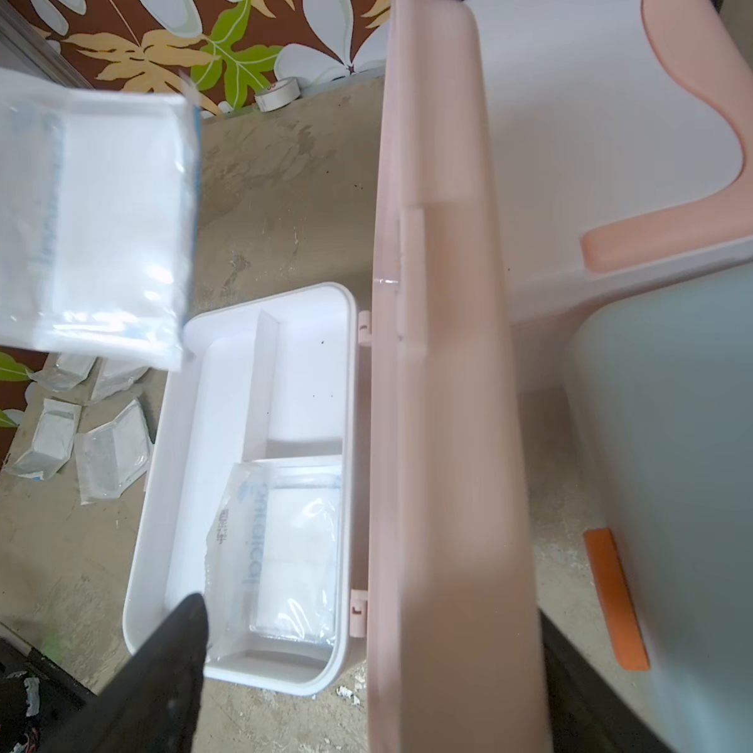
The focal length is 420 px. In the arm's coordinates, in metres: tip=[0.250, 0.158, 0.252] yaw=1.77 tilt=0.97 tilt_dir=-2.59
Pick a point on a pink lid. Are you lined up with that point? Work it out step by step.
Pink lid: at (455, 686)
Spot straight below the gripper: (451, 601)
Error right in the image ≈ 0.028 m
Error up in the image ≈ -0.007 m
Image right, in the arm's axes = (cos(yaw), sin(yaw)) = (cos(1.77), sin(1.77)) = (-0.198, 0.980)
Image up, in the arm's axes = (-sin(yaw), cos(yaw)) = (-0.980, -0.198)
Move = error right × image right + error up × image up = 0.028 × (-0.198, 0.980) + (-0.007) × (-0.980, -0.198) = (0.001, 0.029) m
New position = tip + move = (0.250, 0.158) + (0.001, 0.029) = (0.251, 0.187) m
Distance to move = √(0.001² + 0.029²) = 0.029 m
Lined up (within 0.02 m)? 0.029 ≥ 0.02, so no
